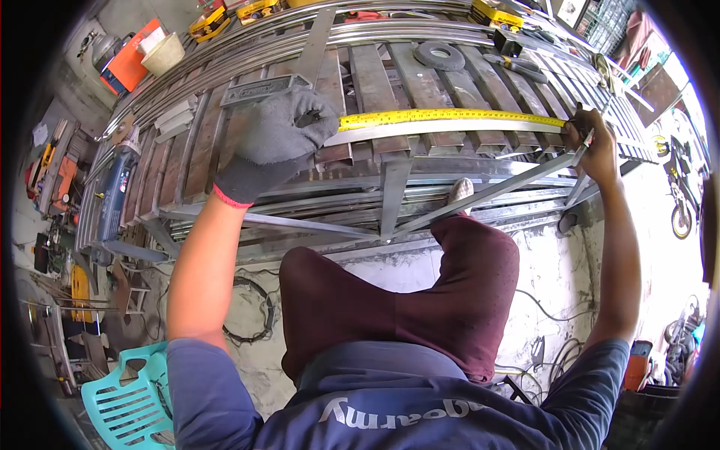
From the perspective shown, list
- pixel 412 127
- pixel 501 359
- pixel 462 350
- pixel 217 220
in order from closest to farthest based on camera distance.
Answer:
pixel 217 220 < pixel 412 127 < pixel 462 350 < pixel 501 359

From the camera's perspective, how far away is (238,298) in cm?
109.0

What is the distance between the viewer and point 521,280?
3.465ft

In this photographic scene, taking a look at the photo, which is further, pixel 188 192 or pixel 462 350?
pixel 462 350

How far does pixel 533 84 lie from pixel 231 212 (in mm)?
606

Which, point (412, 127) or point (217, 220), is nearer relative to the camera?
point (217, 220)

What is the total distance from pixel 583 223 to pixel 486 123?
5.059 feet

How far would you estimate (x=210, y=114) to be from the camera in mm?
324

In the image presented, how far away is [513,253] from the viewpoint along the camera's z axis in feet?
1.344

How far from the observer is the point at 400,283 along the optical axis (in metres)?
1.064

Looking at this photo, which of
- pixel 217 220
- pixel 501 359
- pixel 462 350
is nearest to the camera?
pixel 217 220

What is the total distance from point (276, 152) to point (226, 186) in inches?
2.84

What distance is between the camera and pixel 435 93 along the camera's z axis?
0.305 meters

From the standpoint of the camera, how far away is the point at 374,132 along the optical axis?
27.5cm

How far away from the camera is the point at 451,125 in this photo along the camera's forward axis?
27.5cm

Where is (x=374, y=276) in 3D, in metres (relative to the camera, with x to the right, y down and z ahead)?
(0.044, 0.221, 1.100)

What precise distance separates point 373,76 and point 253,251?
92.8cm

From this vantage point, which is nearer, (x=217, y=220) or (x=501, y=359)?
(x=217, y=220)

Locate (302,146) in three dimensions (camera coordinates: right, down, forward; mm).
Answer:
(-71, -93, 238)

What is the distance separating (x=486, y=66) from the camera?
0.326 metres

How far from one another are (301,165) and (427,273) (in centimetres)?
95.4

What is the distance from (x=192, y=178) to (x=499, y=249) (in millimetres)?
573

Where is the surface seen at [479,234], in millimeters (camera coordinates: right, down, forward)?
(253, 10, 472)
